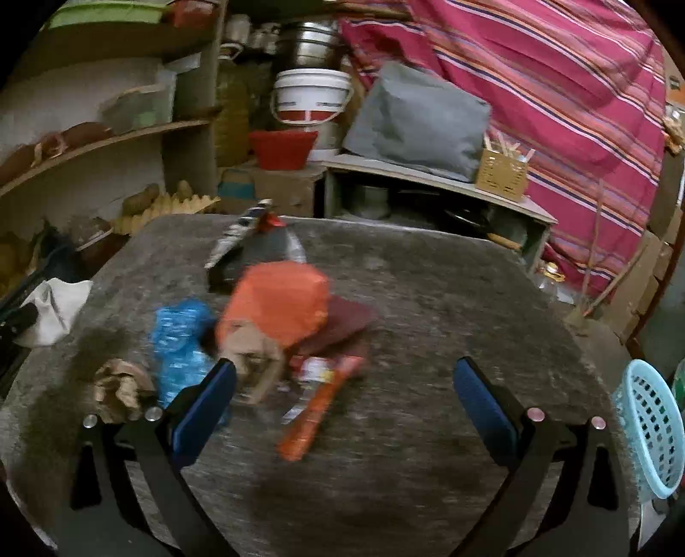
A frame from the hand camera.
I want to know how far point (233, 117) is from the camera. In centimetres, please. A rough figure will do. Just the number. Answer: 75
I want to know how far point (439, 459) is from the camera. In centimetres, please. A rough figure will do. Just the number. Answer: 15
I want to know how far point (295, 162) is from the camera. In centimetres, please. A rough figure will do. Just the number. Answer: 77
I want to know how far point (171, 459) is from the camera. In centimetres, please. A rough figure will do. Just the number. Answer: 5
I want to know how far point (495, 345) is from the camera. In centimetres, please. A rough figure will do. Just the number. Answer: 25
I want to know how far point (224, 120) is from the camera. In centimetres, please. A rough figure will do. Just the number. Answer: 71
